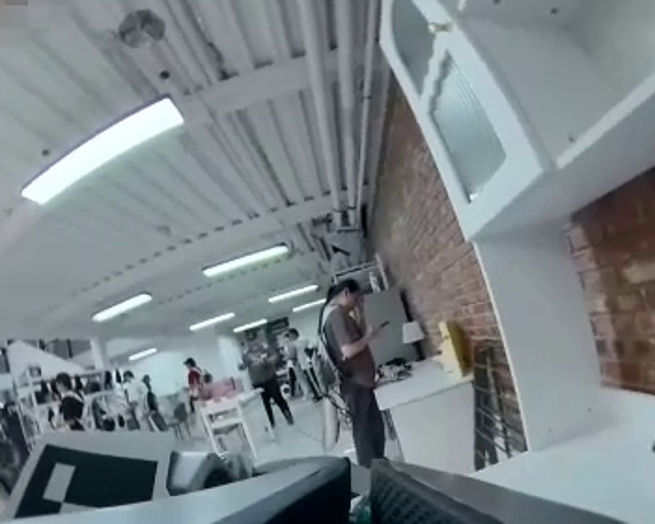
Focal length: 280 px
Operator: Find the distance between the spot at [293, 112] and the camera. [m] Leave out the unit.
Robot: 2.28
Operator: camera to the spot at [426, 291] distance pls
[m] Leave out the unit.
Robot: 2.08
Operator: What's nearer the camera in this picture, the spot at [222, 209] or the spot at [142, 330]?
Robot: spot at [222, 209]
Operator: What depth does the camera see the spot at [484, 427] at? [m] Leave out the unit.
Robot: 1.02
